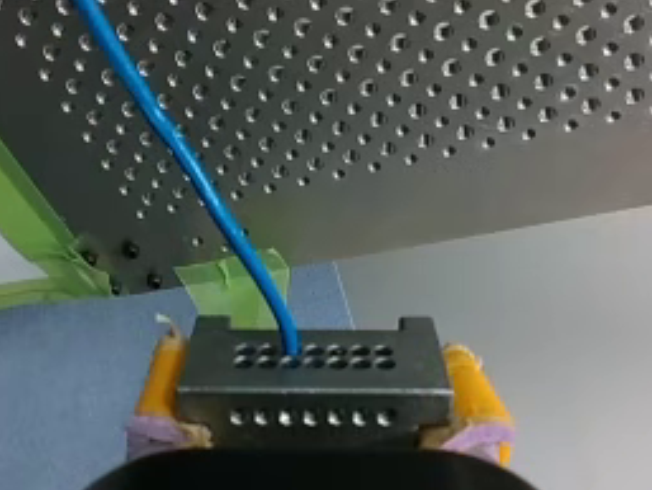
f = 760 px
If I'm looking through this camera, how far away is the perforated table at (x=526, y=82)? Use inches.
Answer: About 14.5in
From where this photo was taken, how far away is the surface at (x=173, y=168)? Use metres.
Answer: About 0.418m
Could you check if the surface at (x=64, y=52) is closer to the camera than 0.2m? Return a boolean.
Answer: False
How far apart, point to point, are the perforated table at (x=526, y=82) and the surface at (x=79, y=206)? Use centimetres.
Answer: About 25.6cm
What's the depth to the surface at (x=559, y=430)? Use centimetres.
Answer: About 80.2cm
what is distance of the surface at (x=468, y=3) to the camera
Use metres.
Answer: About 0.339m
